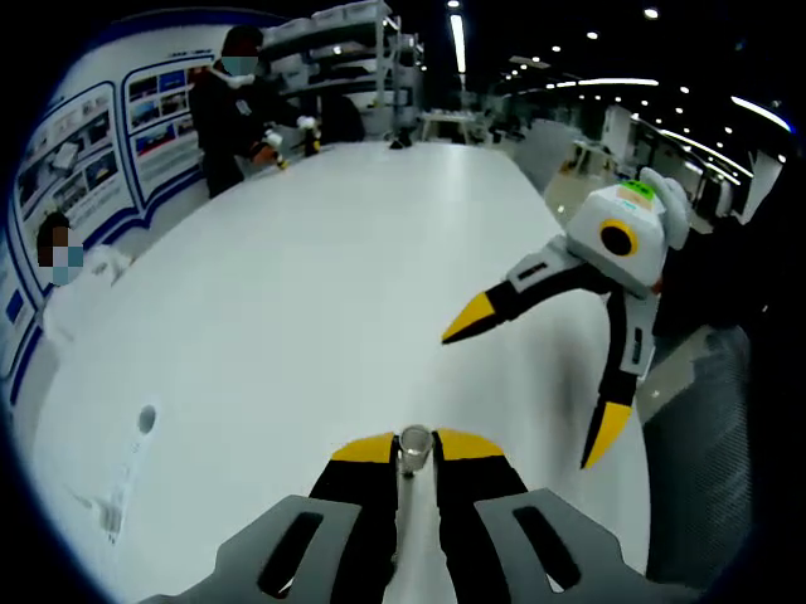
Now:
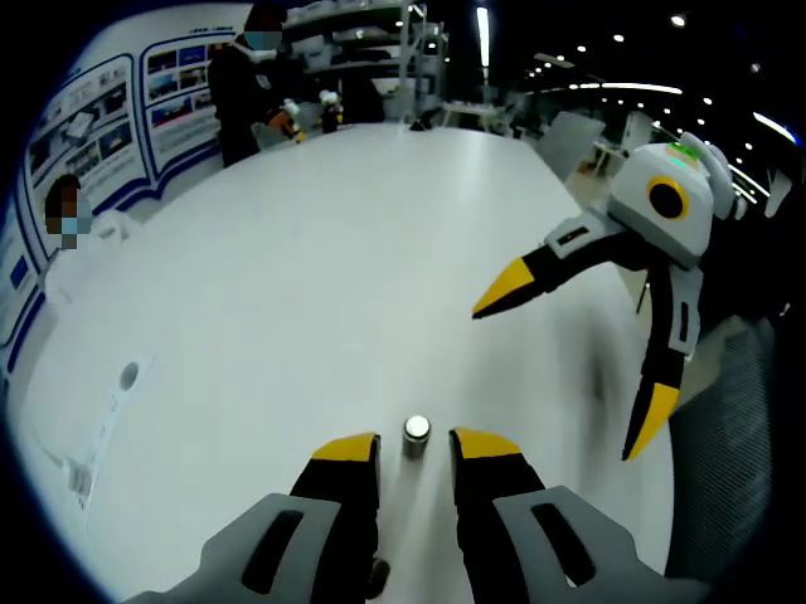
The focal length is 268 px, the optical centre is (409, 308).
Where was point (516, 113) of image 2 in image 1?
[495, 117]
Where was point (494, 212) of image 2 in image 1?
[471, 235]
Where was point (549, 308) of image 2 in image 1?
[525, 327]
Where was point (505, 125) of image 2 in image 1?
[484, 130]
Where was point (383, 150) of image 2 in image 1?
[364, 173]
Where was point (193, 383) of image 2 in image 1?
[209, 419]
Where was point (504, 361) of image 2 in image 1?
[480, 385]
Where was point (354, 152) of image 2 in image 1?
[336, 177]
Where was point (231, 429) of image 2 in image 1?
[249, 459]
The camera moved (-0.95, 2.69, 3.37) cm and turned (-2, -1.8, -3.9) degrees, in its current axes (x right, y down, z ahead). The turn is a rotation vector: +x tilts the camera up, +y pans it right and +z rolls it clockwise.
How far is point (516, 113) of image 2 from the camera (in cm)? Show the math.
Match in image 1: (495, 117)
Lens distortion: too large to triangulate
Depth by eye ≈ 387.1 cm
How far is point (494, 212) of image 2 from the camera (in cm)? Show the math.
Match in image 1: (471, 235)
Lens distortion: too large to triangulate
Depth by eye ≈ 43.6 cm
